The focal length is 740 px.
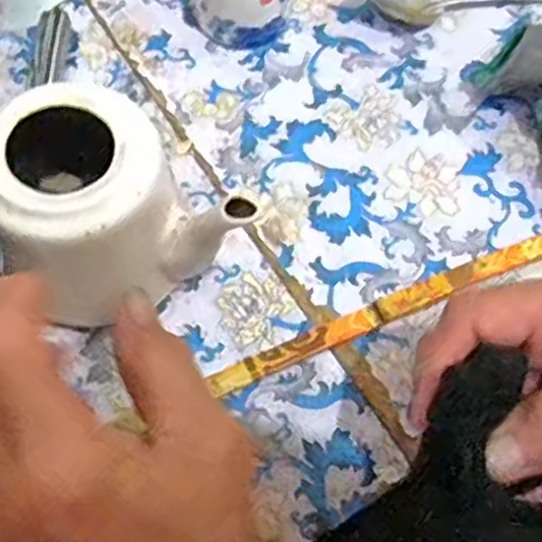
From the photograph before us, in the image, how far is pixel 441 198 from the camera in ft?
1.388

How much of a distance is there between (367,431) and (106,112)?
196 millimetres

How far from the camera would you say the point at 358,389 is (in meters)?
0.375

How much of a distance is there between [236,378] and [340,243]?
9.9cm

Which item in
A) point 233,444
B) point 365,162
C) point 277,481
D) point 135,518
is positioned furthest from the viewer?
point 365,162

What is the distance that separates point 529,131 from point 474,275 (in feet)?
0.357

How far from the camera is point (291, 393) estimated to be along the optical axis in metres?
0.375

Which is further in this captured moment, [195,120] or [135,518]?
[195,120]

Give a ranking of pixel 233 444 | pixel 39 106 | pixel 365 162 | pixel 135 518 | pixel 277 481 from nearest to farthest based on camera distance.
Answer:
pixel 135 518 < pixel 233 444 < pixel 39 106 < pixel 277 481 < pixel 365 162

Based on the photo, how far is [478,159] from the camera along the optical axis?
1.425ft

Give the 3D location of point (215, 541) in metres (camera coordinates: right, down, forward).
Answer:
(-0.018, 0.085, 0.232)

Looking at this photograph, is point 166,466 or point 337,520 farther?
point 337,520

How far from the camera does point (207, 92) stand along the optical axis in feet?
1.486

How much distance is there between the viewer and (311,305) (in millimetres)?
395

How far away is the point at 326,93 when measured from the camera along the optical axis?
1.490 feet

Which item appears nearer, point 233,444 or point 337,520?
point 233,444

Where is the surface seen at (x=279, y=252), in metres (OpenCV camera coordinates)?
(0.005, -0.010, 0.407)

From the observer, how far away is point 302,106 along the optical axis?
0.449m

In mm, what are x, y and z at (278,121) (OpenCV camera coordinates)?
(4, -90, 444)

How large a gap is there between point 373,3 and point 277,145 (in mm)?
115

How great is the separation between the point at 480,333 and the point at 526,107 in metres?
0.212

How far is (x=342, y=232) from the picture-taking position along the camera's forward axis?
0.413 metres

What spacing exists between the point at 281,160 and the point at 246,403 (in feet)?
0.478
